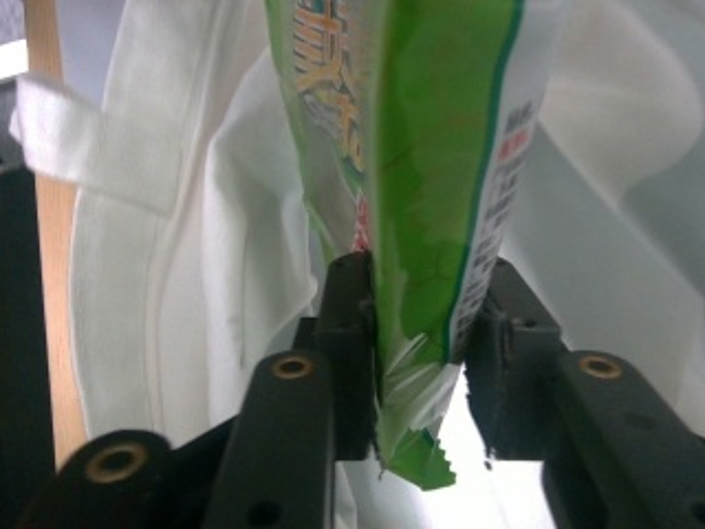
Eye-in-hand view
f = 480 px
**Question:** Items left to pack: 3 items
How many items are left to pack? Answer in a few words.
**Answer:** 3 items

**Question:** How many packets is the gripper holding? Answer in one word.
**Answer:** One

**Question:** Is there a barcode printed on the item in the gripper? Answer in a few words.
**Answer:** Yes, there is.

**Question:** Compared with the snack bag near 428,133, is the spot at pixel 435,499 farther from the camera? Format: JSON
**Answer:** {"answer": true}

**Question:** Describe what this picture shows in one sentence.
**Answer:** A dark gripper holds a shiny green and white packet in front of loose white fabric.

